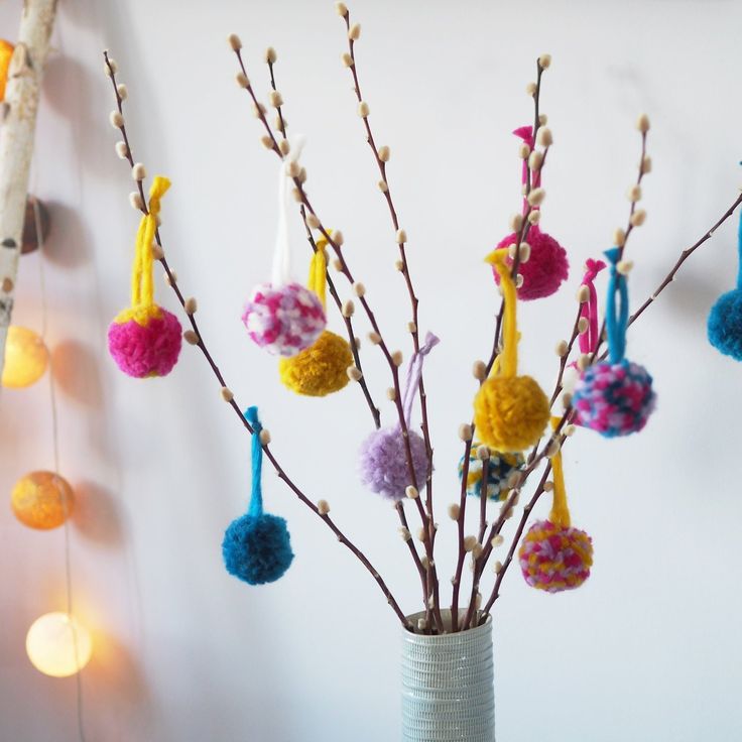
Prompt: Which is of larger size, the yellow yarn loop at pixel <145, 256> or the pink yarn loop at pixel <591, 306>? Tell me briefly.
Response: I think the yellow yarn loop.

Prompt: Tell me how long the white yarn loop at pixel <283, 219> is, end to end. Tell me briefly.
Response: Looks like 3.1 inches.

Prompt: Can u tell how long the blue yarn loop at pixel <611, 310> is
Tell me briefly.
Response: It measures roughly 2.2 inches.

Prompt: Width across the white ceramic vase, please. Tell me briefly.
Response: 2.0 inches, roughly.

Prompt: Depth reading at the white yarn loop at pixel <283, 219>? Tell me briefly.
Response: I'd estimate 31.0 inches.

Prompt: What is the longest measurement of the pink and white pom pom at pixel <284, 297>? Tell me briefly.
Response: 4.3 inches.

